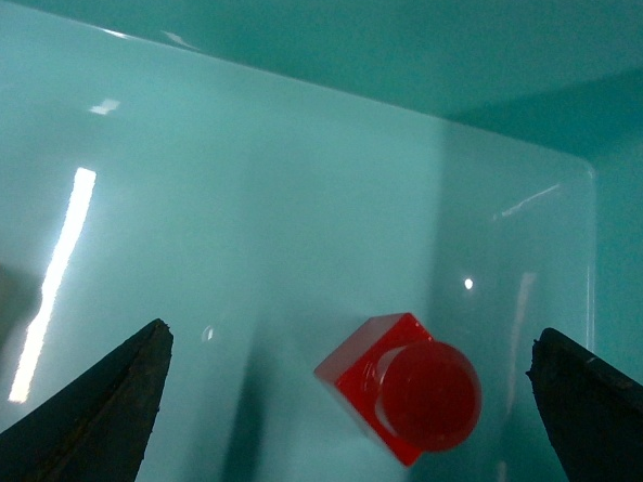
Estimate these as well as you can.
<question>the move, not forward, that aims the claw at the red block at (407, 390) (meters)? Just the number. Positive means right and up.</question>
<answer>+0.015, -0.015</answer>
